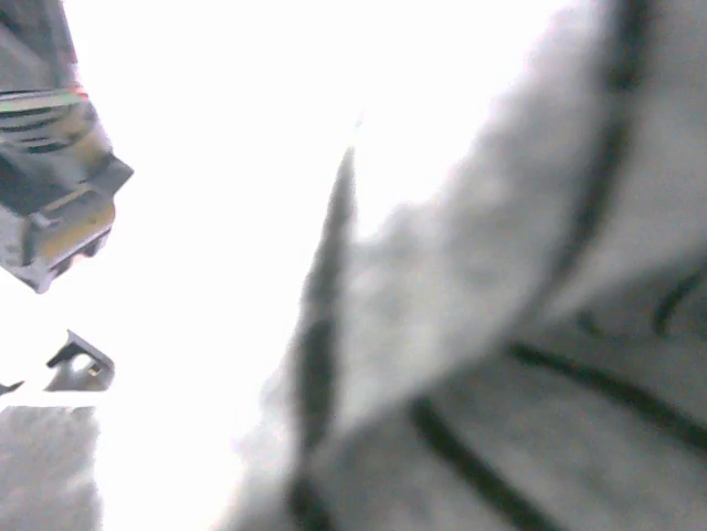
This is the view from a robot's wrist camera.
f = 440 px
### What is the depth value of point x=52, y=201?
Point x=52, y=201 sits about 0.28 m away.

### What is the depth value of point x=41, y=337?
Point x=41, y=337 sits about 0.40 m away.

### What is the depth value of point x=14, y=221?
Point x=14, y=221 sits about 0.26 m away.

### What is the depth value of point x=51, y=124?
Point x=51, y=124 sits about 0.22 m away.

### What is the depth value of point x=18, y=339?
Point x=18, y=339 sits about 0.37 m away.

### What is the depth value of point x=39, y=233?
Point x=39, y=233 sits about 0.28 m away.

